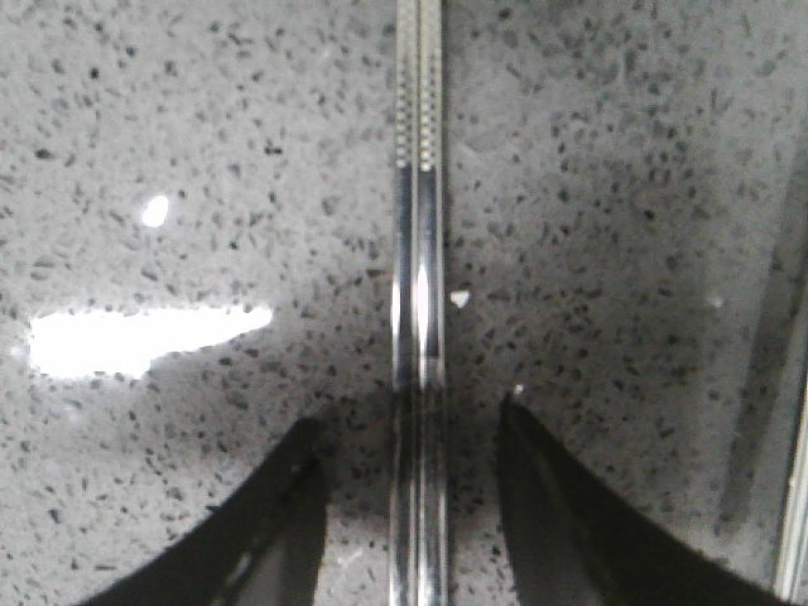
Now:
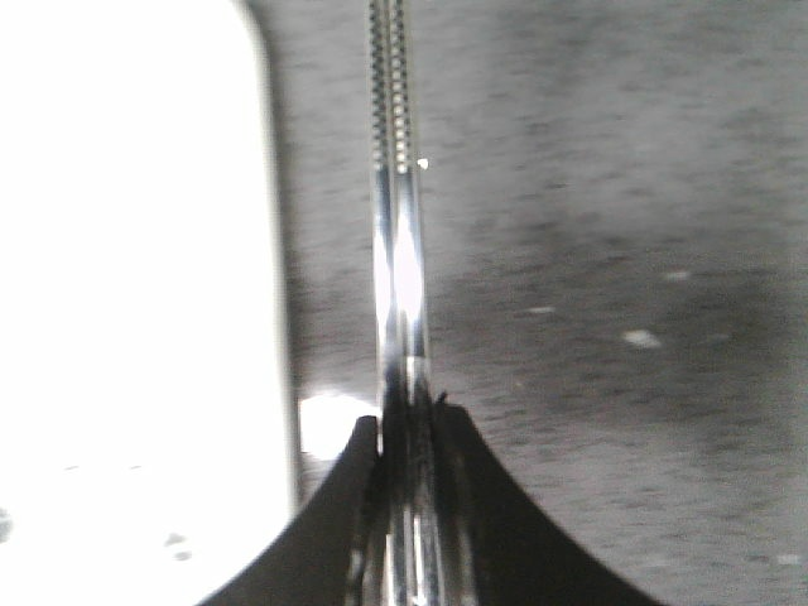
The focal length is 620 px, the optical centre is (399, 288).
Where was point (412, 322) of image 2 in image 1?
moved
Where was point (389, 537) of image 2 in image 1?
on the gripper
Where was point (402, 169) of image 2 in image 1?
moved
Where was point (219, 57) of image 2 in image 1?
out of view
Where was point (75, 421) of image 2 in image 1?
out of view
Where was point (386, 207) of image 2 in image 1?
moved
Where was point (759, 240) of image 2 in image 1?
[577, 243]
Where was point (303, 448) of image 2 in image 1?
out of view
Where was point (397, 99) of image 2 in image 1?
moved
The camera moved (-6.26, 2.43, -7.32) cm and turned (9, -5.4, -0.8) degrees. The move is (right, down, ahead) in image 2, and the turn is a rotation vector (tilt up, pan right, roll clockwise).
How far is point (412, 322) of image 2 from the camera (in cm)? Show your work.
Match in image 1: it moved, so can't triangulate
Estimated depth ≈ 11.1 cm
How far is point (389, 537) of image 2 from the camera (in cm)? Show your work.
Match in image 1: it moves with the camera, so can't triangulate
Estimated depth ≈ 7.4 cm
